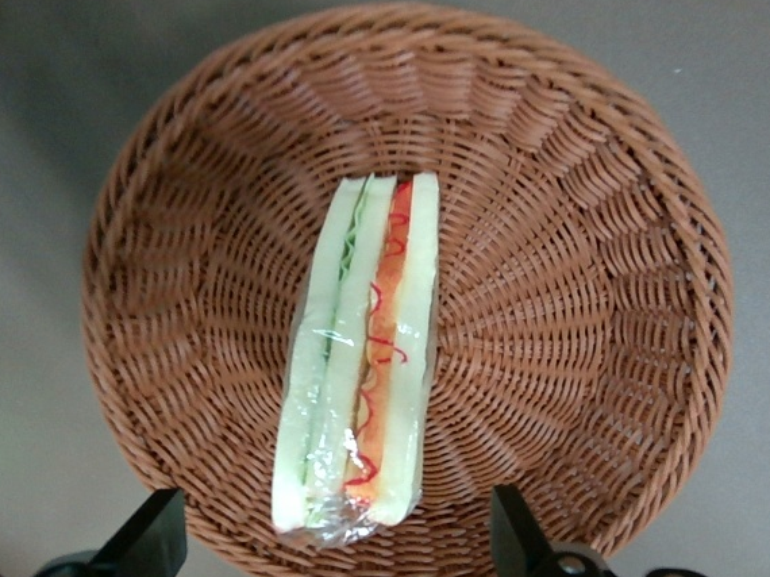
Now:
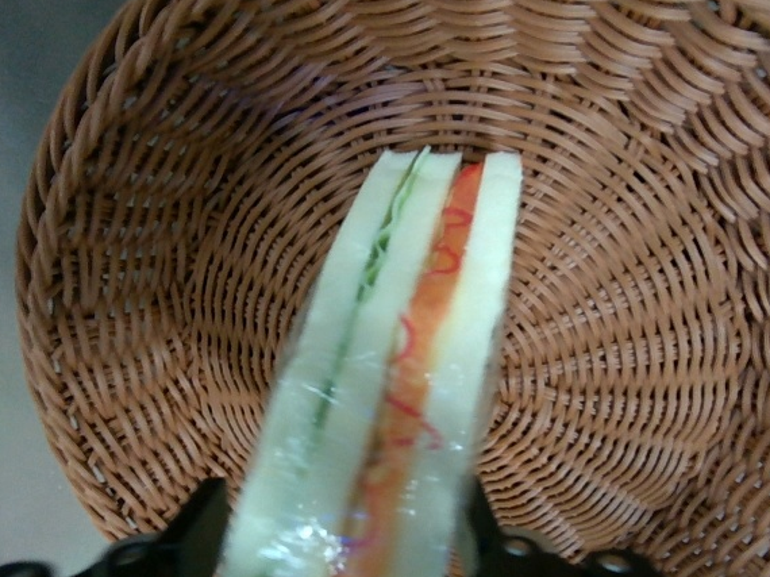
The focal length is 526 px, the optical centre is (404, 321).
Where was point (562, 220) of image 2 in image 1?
[471, 217]
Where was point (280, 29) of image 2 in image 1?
[266, 103]
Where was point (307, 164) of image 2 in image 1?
[288, 192]
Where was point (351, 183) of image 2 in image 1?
[321, 203]
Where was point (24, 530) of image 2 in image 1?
[63, 520]
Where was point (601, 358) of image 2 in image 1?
[511, 313]
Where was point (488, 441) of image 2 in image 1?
[438, 386]
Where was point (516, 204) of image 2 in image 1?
[438, 207]
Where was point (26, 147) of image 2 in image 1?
[67, 197]
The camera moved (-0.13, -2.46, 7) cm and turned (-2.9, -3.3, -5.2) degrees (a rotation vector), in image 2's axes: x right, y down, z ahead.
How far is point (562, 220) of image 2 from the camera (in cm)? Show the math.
Match in image 1: (471, 217)
Lens distortion: small
Without the rotation = (471, 217) rotated by (2.9, 3.3, 5.2) degrees = (514, 196)
Parallax in x = 514 - 562 = -48 px
Pixels from centre = 514 - 404 = 110 px
Depth = (focal length · move right - pixels from centre · move ahead) / parallax = (526 · (-0.13) - 110 · 7) / (-48) = (-68.38 - 770) / (-48) = -838.38 / (-48) = 17.5 cm
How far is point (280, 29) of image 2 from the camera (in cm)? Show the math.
Match in image 1: (266, 103)
Lens distortion: small
Without the rotation = (266, 103) rotated by (2.9, 3.3, 5.2) degrees = (317, 64)
Parallax in x = 317 - 280 = 37 px
Pixels from centre = 317 - 404 = -87 px
Depth = (focal length · move right - pixels from centre · move ahead) / parallax = (526 · (-0.13) - (-87) · 7) / 37 = (-68.38 - (-609)) / 37 = 540.62 / 37 = 14.6 cm
